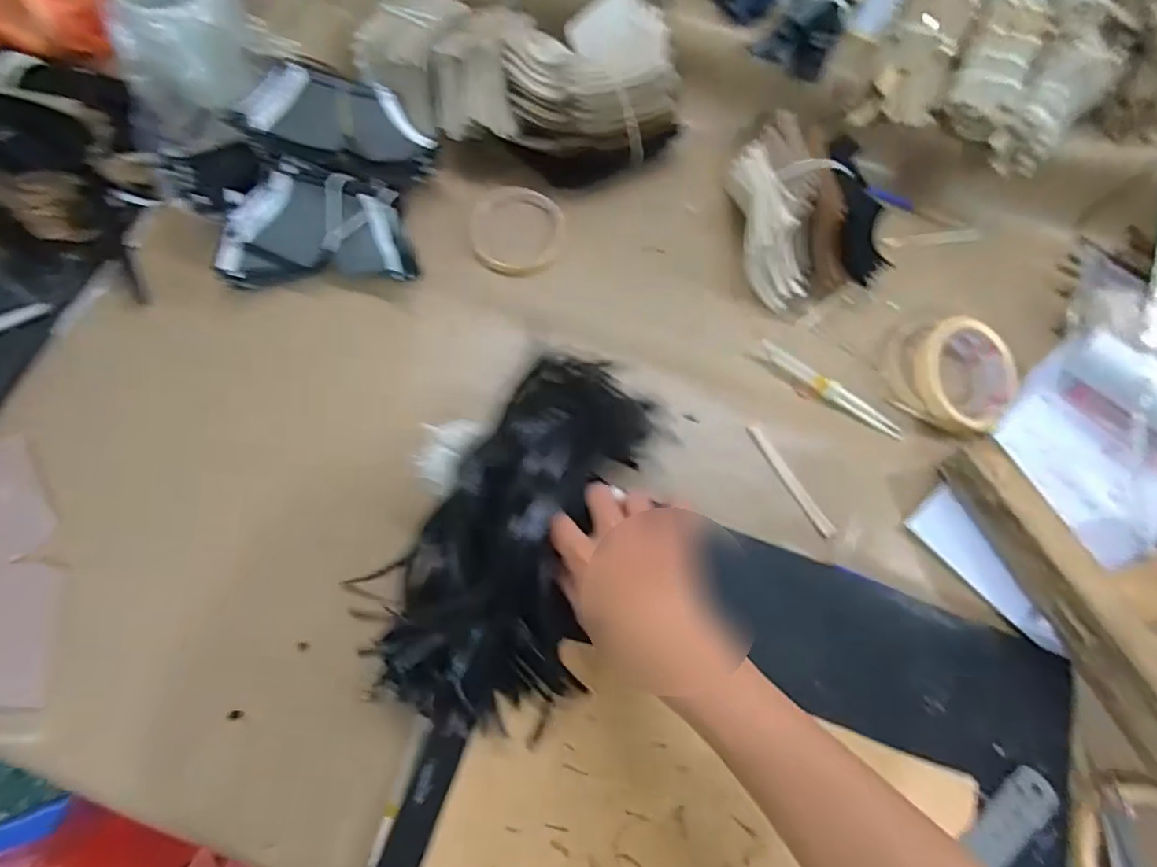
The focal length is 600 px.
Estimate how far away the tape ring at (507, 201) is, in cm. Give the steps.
Endpoints: (468, 229), (564, 229)
Physical size ≈ 8.6 cm
Size in pixels = 564 - 468 = 96 px
Distance from the camera = focal length × physical size / size in pixels = 600 × 8.6 / 96 = 53.8 cm
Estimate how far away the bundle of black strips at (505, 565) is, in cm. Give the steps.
Endpoints: (561, 355), (465, 730)
Physical size ≈ 26.8 cm
Size in pixels = √((561 - 465)² + (730 - 355)²) = 387 px
Distance from the camera = focal length × physical size / size in pixels = 600 × 26.8 / 387 = 41.6 cm
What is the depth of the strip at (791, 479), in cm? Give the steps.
Endpoints: (747, 425), (832, 538)
Physical size ≈ 11.2 cm
Size in pixels = √((832 - 747)² + (538 - 425)²) = 141 px
Distance from the camera = focal length × physical size / size in pixels = 600 × 11.2 / 141 = 47.7 cm
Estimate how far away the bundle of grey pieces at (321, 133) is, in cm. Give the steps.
Endpoints: (239, 103), (436, 154)
Physical size ≈ 17.0 cm
Size in pixels = √((436 - 239)² + (154 - 103)²) = 203 px
Distance from the camera = focal length × physical size / size in pixels = 600 × 17.0 / 203 = 50.2 cm
